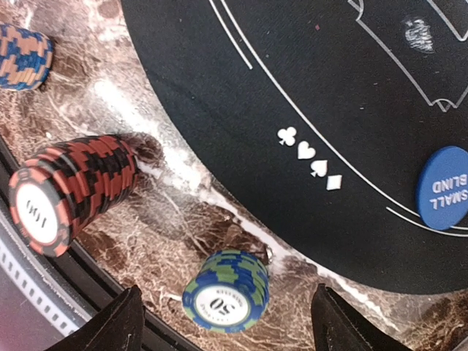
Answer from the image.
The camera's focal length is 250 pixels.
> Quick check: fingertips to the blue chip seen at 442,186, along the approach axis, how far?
Around 2.8 centimeters.
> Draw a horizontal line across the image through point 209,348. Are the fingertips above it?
Yes.
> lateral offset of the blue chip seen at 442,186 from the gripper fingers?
Right by 11.7 centimeters.
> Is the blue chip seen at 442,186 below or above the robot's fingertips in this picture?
Above.
